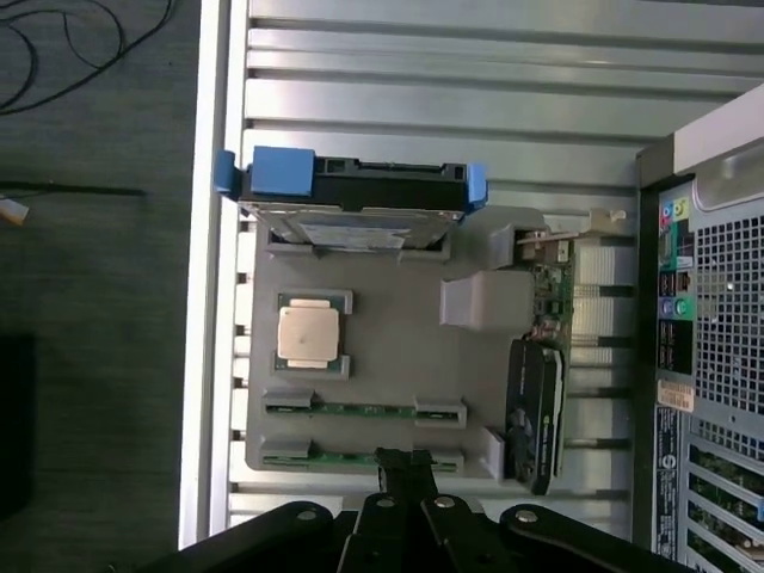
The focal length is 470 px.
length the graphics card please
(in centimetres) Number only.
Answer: 9.1
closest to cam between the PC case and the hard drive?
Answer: hard drive
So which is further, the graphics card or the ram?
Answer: ram
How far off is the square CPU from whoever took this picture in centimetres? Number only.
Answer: 33.8
